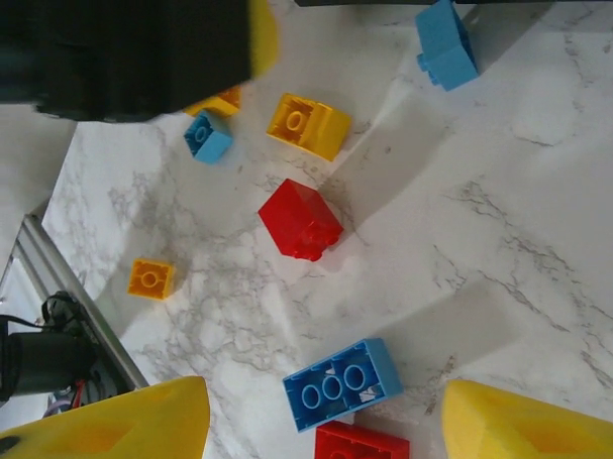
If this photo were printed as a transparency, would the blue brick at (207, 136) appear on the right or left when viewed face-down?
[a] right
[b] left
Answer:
[a] right
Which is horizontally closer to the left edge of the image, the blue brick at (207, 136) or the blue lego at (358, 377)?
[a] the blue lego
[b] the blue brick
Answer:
[b] the blue brick
